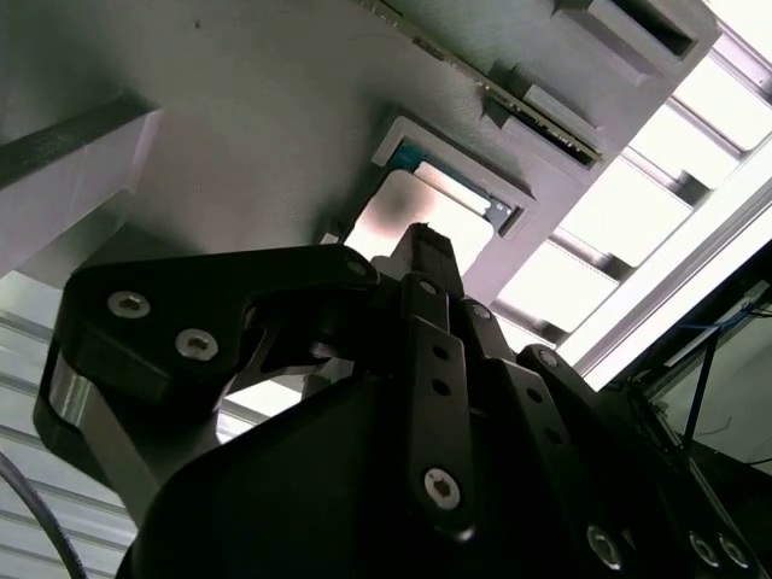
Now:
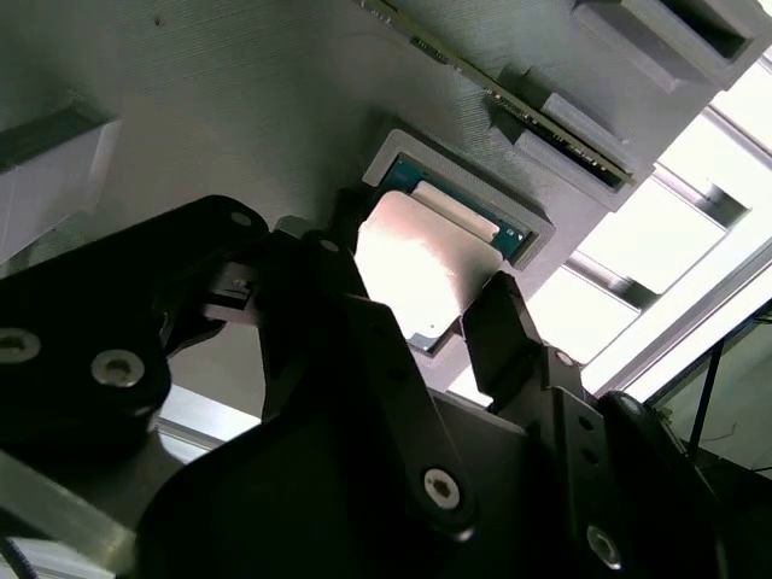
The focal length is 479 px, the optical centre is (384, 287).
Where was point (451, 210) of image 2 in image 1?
[448, 188]
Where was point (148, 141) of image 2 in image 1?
[185, 128]
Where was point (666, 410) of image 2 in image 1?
[662, 404]
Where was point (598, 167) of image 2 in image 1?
[573, 148]
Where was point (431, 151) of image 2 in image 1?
[431, 135]
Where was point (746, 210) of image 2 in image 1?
[709, 190]
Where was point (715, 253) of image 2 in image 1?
[684, 229]
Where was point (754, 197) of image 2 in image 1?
[716, 178]
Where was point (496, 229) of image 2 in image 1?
[487, 204]
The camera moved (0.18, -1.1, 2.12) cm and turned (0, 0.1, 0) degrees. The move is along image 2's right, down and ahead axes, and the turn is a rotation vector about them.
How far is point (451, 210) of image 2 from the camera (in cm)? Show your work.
Same point in image 1: (448, 188)
Lens distortion: small
Without the rotation = (448, 188) rotated by (0, -0.1, 0) degrees = (447, 188)
Shift in y = 188 - 210 = -22 px
Pixels from centre = 188 - 287 = -99 px
Depth = (focal length * move down - pixels from centre * move ahead) / shift = (479 * (-1.1) - (-99) * 2.12) / (-22) = (-526.9 - (-209.88)) / (-22) = -317.02 / (-22) = 14.4 cm
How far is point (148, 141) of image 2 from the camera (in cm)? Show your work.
Same point in image 1: (185, 128)
Lens distortion: small
Without the rotation = (185, 128) rotated by (0, -0.1, 0) degrees = (184, 128)
Shift in x = 184 - 148 = 36 px
Pixels from centre = 184 - 384 = -200 px
Depth = (focal length * move right - pixels from centre * move ahead) / shift = (479 * 0.18 - (-200) * 2.12) / 36 = (86.22 - (-424)) / 36 = 510.22 / 36 = 14.2 cm
